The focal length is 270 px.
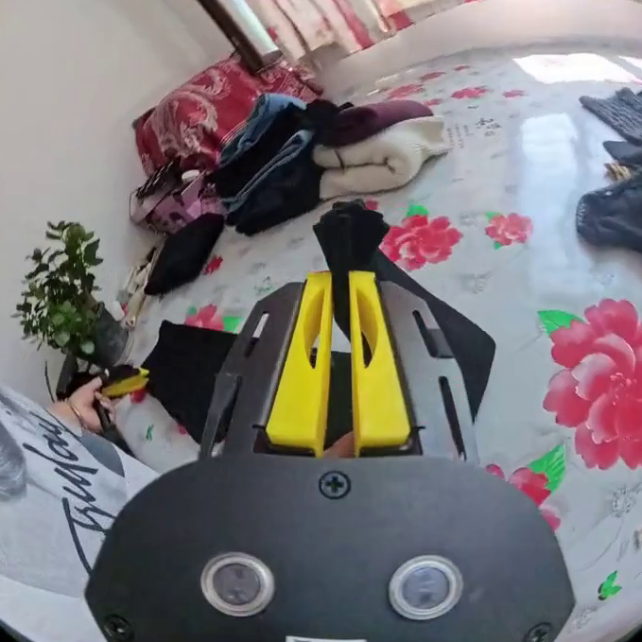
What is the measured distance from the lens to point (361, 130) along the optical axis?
0.549m

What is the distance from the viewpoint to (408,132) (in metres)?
0.543

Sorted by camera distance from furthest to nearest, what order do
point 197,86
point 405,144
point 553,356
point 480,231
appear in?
point 197,86, point 405,144, point 480,231, point 553,356

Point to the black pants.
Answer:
(352, 233)

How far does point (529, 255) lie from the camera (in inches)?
13.89

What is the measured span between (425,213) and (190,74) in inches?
80.31

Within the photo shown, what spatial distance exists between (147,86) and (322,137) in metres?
1.534

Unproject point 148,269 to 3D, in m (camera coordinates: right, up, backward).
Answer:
(-0.886, 0.234, -1.177)

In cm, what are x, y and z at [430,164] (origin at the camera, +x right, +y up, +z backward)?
(30.7, 42.1, -60.7)

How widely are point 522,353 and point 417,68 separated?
1898 mm

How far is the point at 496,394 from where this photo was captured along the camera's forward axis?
295mm

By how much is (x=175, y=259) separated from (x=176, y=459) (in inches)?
28.01

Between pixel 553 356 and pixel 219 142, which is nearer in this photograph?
pixel 553 356

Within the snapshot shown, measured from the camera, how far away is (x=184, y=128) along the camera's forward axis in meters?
0.934

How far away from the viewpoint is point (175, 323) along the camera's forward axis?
0.803 meters

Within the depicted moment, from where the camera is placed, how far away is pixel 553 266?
1.052 ft

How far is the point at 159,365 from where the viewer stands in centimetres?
67.2

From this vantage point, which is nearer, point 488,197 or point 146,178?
point 488,197
